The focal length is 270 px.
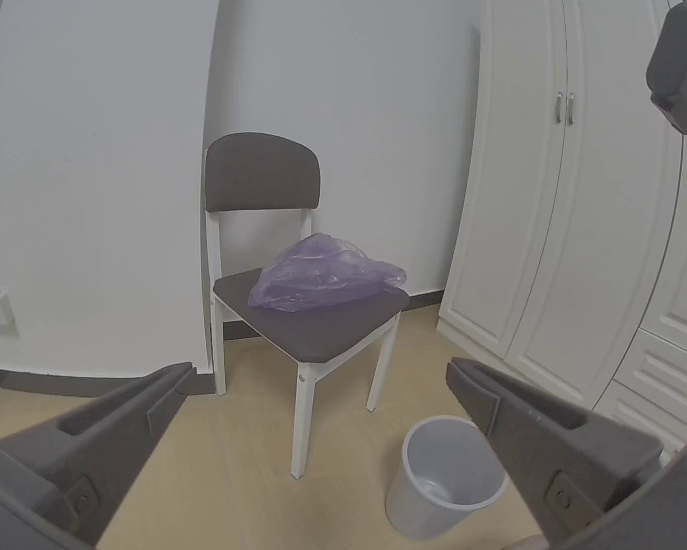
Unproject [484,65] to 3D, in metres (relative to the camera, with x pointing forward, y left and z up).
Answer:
(0.887, -0.623, 0.853)

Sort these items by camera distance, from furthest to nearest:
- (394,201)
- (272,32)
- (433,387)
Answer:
1. (394,201)
2. (433,387)
3. (272,32)

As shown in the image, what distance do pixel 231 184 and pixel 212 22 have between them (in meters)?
0.415

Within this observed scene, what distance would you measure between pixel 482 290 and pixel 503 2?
1234mm

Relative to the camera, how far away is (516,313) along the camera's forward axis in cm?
99.6

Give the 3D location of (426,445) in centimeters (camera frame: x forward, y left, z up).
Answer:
(62.3, -20.7, -42.1)

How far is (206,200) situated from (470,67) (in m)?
1.468

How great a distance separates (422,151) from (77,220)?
4.367 feet

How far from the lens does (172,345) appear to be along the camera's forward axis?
709 millimetres

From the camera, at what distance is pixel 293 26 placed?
0.722 metres

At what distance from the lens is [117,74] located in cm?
39.3

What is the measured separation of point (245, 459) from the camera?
0.642m

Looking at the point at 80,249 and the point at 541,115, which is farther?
the point at 541,115

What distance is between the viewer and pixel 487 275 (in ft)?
3.617

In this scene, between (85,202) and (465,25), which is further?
(465,25)

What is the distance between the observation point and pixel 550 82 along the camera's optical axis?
69.1cm

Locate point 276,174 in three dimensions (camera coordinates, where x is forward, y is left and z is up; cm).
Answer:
(70.1, 18.1, 27.2)

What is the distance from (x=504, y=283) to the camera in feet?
3.394

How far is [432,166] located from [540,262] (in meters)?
0.666

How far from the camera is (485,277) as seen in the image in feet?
3.660

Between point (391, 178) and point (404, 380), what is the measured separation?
0.832 metres

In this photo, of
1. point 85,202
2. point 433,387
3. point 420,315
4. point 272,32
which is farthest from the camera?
point 420,315

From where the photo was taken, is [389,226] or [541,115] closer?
[541,115]
